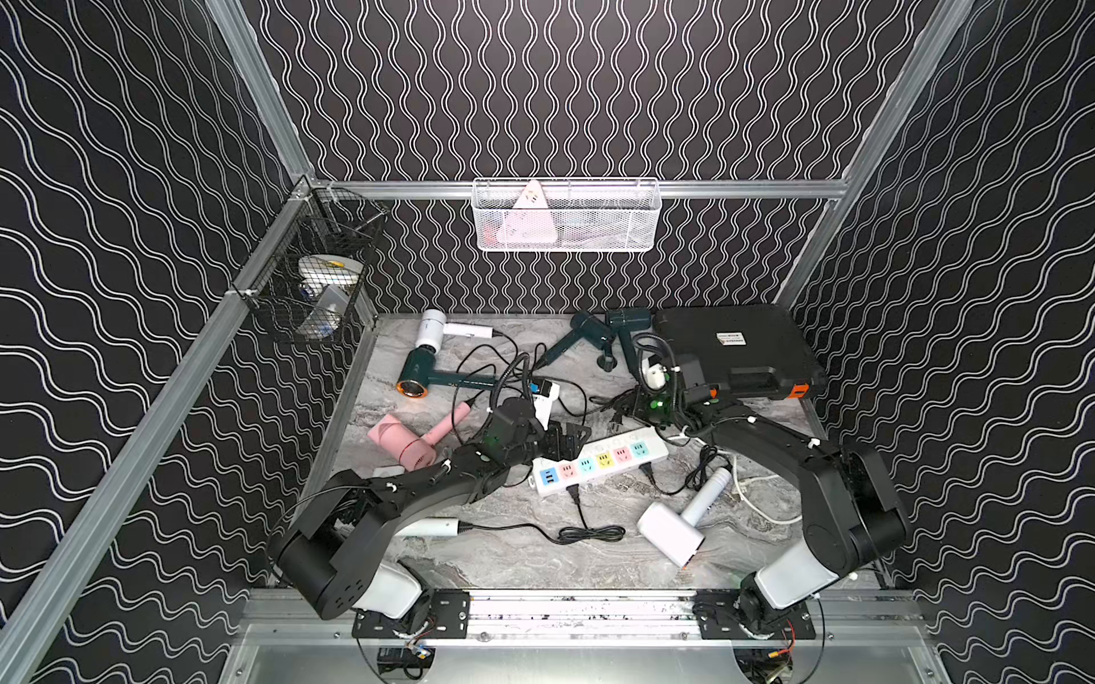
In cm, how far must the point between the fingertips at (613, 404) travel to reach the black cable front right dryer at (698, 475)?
24.0
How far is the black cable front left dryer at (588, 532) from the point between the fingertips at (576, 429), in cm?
20.1
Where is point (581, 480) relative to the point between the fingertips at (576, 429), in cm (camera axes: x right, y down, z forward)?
1.4, 11.5, 4.5
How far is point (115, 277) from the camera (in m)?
1.065
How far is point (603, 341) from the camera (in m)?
1.103
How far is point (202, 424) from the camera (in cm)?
67.4
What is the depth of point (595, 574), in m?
0.808
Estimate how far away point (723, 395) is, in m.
1.009
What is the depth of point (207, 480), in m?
0.681
